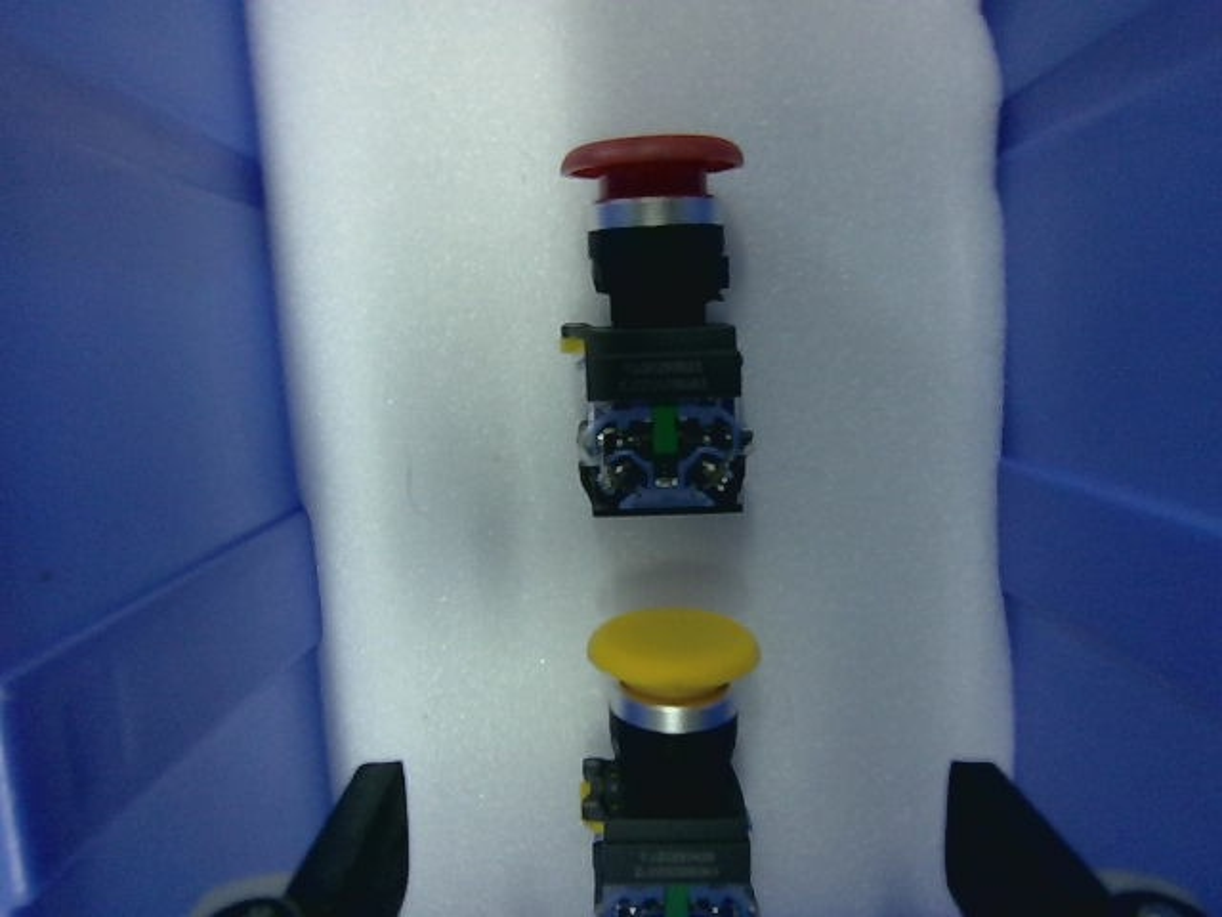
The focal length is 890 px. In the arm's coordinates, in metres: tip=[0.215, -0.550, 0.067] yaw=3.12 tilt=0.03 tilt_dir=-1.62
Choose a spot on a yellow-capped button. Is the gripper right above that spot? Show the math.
Yellow-capped button: at (673, 654)
Spot straight below the gripper: (674, 716)
Gap right in the picture ≈ 0.000 m
Gap up in the picture ≈ 0.012 m
Picture right, in the arm's axes = (cos(yaw), sin(yaw)) = (cos(3.12), sin(3.12)) = (-1.000, 0.022)
Picture up, in the arm's axes = (-sin(yaw), cos(yaw)) = (-0.022, -1.000)
Move = gap right × picture right + gap up × picture up = 0.000 × (-1.000, 0.022) + 0.012 × (-0.022, -1.000) = (0.000, -0.012) m
Target = tip + move = (0.215, -0.550) + (0.000, -0.012) = (0.215, -0.562) m
Length of the move = √(0.000² + (-0.012)²) = 0.012 m
Lined up (within 0.02 m)? 0.012 < 0.02, so yes
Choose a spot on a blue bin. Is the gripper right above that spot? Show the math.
Blue bin: at (159, 600)
Spot straight below the gripper: (674, 716)
Gap right in the picture ≈ -0.090 m
Gap up in the picture ≈ 0.036 m
Picture right, in the arm's axes = (cos(yaw), sin(yaw)) = (cos(3.12), sin(3.12)) = (-1.000, 0.022)
Picture up, in the arm's axes = (-sin(yaw), cos(yaw)) = (-0.022, -1.000)
Move = gap right × picture right + gap up × picture up = -0.090 × (-1.000, 0.022) + 0.036 × (-0.022, -1.000) = (0.089, -0.038) m
Target = tip + move = (0.215, -0.550) + (0.089, -0.038) = (0.304, -0.588) m
Length of the move = √(0.089² + (-0.038)²) = 0.097 m
Lined up (within 0.02 m)? 0.097 ≥ 0.02, so no
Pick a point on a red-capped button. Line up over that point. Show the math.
Red-capped button: at (663, 163)
Spot straight below the gripper: (674, 716)
Gap right in the picture ≈ -0.001 m
Gap up in the picture ≈ 0.115 m
Picture right, in the arm's axes = (cos(yaw), sin(yaw)) = (cos(3.12), sin(3.12)) = (-1.000, 0.022)
Picture up, in the arm's axes = (-sin(yaw), cos(yaw)) = (-0.022, -1.000)
Move = gap right × picture right + gap up × picture up = -0.001 × (-1.000, 0.022) + 0.115 × (-0.022, -1.000) = (-0.002, -0.115) m
Target = tip + move = (0.215, -0.550) + (-0.002, -0.115) = (0.213, -0.665) m
Length of the move = √((-0.002)² + (-0.115)²) = 0.115 m
Lined up to begin with (within 0.02 m)? 0.115 ≥ 0.02, so no
